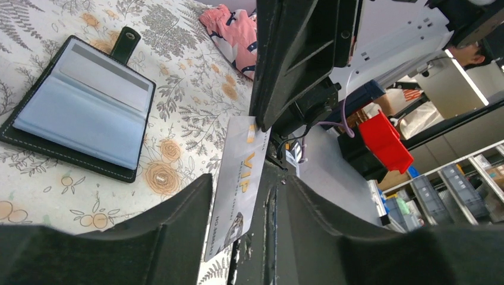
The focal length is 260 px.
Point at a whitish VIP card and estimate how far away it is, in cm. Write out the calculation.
Position in the image: (245, 145)
Endpoints: (226, 246), (251, 116)
Apparent span = sqrt((251 - 226)**2 + (246 - 116)**2) = 132 px
True span ~ 8.3 cm
Distance from the camera = focal length * true span / apparent span = 260 * 8.3 / 132 = 16.3 cm
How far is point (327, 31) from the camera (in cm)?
16.9
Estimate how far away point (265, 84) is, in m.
0.150
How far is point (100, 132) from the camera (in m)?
0.240
